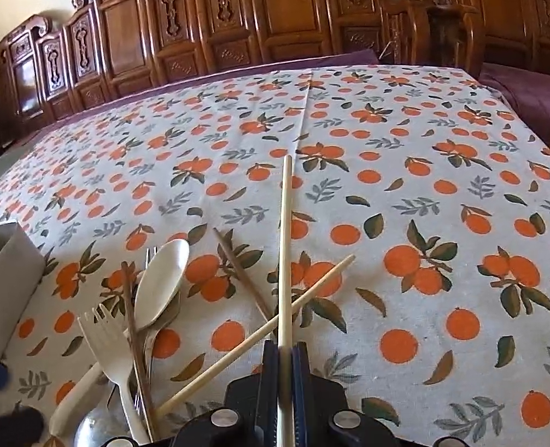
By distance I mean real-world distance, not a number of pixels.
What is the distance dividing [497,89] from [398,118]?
0.506 metres

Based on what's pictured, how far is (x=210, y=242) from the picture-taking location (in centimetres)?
25.4

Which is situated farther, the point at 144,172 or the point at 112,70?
the point at 112,70

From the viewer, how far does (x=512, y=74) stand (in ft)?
2.612

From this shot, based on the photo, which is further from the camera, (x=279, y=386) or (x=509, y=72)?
(x=509, y=72)

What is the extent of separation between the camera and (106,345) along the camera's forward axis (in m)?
0.185

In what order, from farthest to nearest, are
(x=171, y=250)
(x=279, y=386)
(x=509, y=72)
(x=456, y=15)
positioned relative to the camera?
(x=509, y=72)
(x=456, y=15)
(x=171, y=250)
(x=279, y=386)

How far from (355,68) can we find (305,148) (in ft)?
1.110

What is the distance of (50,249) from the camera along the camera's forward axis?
0.300 meters

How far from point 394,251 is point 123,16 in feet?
4.973

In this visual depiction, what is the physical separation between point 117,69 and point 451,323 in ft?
5.124

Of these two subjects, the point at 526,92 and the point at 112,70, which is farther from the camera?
the point at 112,70

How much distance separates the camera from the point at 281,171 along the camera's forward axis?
0.314 m

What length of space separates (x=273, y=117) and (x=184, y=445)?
1.346 feet

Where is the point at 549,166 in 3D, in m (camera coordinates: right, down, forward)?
(0.287, -0.073, 0.265)

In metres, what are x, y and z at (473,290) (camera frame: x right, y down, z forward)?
(0.121, 0.038, 0.178)

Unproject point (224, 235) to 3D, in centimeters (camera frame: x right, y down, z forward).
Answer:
(-3.9, 0.9, 25.7)

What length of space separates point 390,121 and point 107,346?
362 millimetres

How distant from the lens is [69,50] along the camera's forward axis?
49.37 inches

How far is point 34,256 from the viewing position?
26.1 centimetres

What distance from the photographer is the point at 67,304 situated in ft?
0.759

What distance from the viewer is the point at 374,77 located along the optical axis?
1.689 feet

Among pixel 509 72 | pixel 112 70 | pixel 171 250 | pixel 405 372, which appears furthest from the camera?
pixel 112 70
